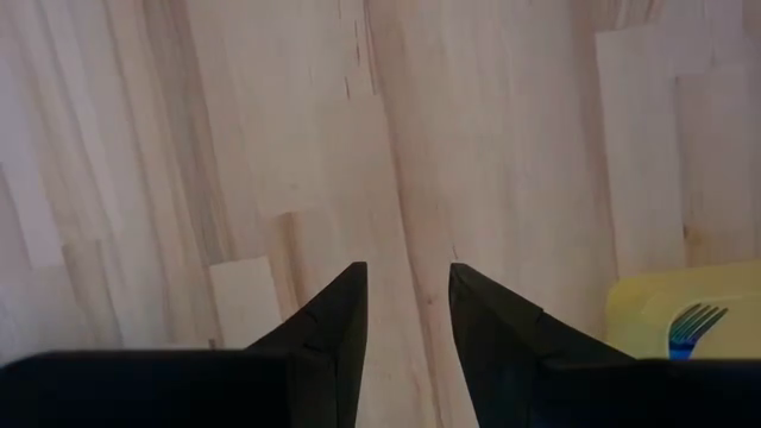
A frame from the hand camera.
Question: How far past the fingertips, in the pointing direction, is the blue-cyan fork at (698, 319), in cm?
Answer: I'd say 12.4 cm.

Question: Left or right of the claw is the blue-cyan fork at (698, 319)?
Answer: Right, I think.

